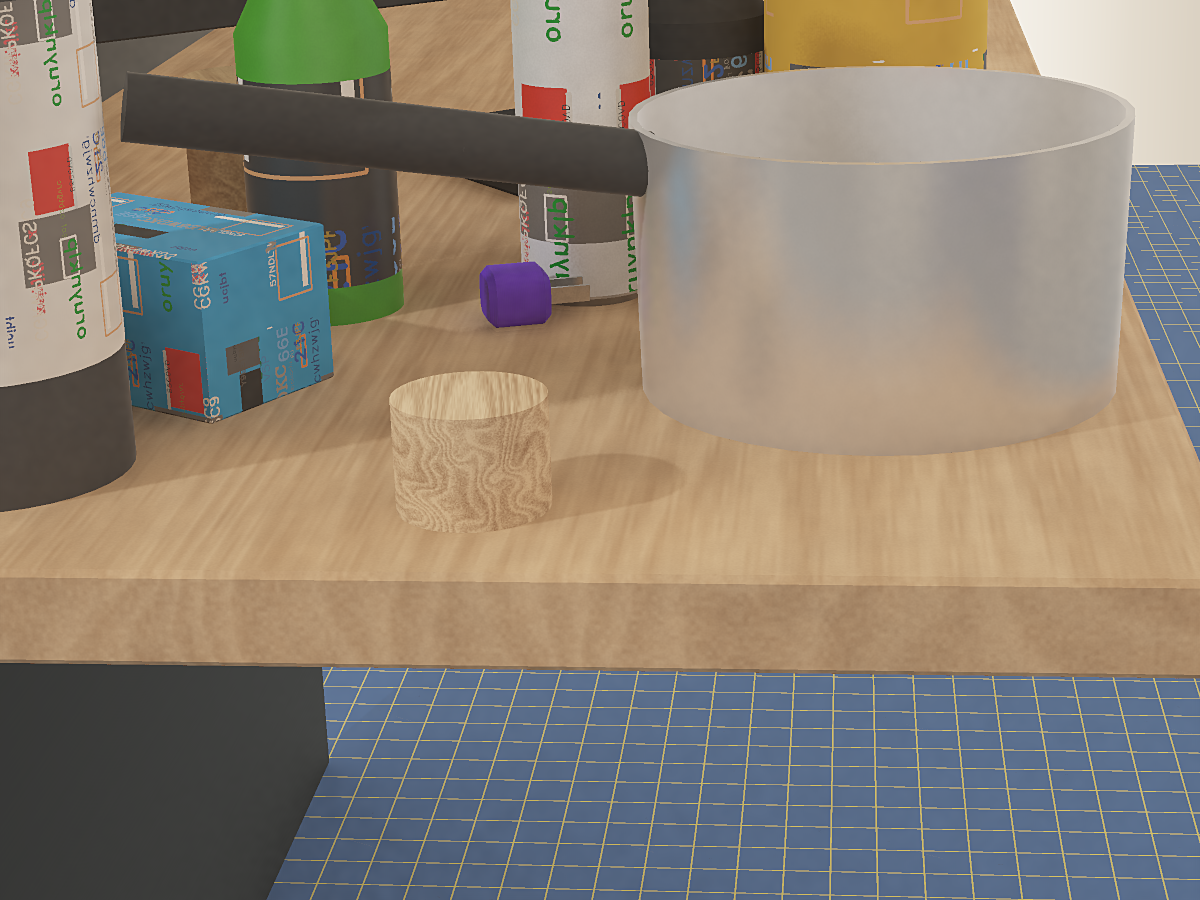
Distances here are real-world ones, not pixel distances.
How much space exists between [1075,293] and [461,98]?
2.158 ft

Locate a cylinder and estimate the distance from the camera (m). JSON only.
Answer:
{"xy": [471, 451], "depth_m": 0.700}

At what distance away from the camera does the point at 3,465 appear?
0.733 meters

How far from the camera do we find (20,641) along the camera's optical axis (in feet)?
2.290

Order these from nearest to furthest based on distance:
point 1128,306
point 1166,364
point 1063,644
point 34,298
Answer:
point 1063,644
point 34,298
point 1128,306
point 1166,364

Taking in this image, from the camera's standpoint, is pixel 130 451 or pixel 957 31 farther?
pixel 957 31

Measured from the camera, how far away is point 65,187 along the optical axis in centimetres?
72.3

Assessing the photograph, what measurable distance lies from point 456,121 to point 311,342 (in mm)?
118

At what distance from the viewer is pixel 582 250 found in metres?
0.927

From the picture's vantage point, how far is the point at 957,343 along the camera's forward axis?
29.52 inches

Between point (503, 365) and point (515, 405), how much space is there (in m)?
0.161

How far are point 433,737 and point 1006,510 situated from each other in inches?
79.68

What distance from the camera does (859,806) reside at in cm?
250.2

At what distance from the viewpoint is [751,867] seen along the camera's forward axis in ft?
7.831

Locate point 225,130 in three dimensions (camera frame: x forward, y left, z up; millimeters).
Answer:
(748, 117, 100)

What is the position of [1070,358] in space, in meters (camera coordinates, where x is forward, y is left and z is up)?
(0.772, -0.152, 0.030)

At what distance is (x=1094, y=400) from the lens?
79.0cm

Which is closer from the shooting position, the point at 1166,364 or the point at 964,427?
the point at 964,427

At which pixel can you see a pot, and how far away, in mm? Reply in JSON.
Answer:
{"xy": [797, 249], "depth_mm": 745}
